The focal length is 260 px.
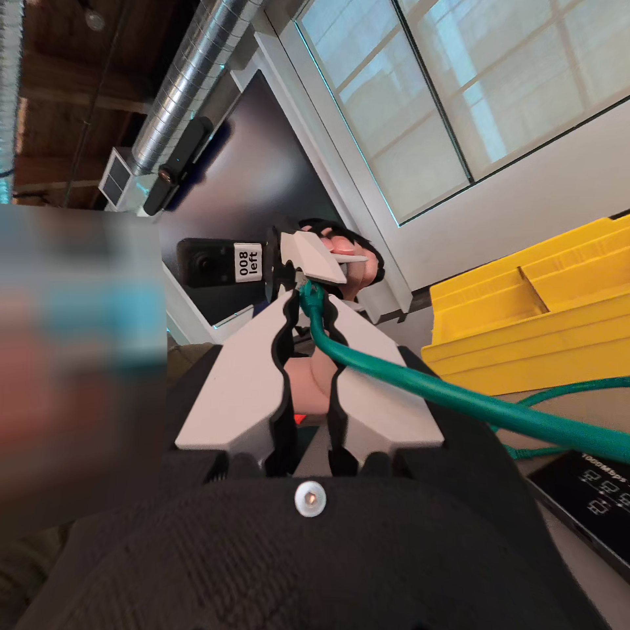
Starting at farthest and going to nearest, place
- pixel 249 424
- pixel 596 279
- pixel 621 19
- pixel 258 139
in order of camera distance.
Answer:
1. pixel 621 19
2. pixel 258 139
3. pixel 596 279
4. pixel 249 424

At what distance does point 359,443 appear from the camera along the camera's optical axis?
0.070 meters

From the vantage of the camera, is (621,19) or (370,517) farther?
(621,19)

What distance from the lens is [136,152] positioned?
8.993 feet

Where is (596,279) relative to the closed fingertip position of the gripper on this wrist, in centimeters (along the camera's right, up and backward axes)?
(41.6, 4.0, -23.5)

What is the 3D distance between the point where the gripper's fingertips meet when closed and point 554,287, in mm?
460

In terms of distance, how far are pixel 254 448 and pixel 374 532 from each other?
3.4cm

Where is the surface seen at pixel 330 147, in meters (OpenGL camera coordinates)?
(0.149, 1.604, -2.535)

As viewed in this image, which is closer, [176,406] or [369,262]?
[176,406]

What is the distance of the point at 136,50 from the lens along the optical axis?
2.413 metres

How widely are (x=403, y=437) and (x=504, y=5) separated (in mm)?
3074

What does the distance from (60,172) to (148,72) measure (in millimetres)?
1469

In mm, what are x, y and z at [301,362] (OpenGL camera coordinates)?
(-26, -88, -489)

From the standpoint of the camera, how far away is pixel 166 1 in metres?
2.213

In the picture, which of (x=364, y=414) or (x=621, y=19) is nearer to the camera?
(x=364, y=414)

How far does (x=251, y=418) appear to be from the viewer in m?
0.070

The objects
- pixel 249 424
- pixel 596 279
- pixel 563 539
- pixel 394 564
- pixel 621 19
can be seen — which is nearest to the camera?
pixel 394 564

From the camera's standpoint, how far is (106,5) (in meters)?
2.011

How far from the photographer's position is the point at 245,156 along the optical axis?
149.5cm

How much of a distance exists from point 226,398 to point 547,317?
1.060 ft

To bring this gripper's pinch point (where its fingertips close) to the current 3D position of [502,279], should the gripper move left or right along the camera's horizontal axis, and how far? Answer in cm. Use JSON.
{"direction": "right", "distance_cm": 31.6}

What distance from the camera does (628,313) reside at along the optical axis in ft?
0.790

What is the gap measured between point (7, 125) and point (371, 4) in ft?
9.211

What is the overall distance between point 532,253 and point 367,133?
2677 mm

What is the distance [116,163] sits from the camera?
2873 mm

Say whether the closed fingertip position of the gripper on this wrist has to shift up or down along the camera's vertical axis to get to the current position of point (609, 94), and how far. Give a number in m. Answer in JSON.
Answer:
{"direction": "up", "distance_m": 1.472}

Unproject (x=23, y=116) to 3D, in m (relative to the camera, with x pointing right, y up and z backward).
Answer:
(-2.594, 1.760, -2.349)
